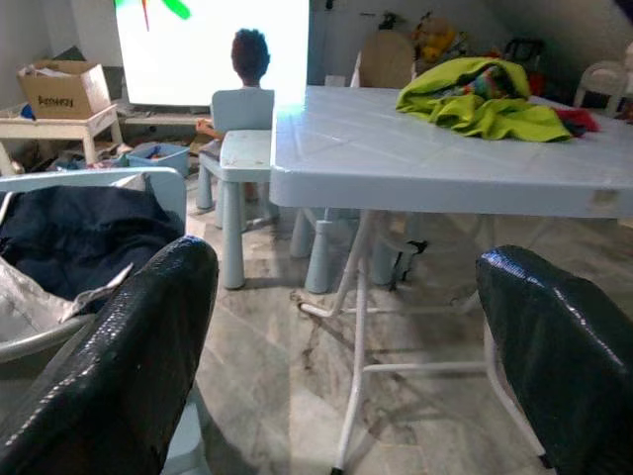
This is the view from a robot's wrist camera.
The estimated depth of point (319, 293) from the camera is 1442 millimeters.
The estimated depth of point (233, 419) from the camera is 983 millimeters.
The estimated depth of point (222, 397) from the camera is 1034 millimeters.
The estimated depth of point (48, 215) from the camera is 560 millimeters.
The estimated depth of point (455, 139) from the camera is 592 millimeters.
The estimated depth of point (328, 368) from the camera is 1140 millimeters.
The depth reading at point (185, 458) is 615 millimeters.
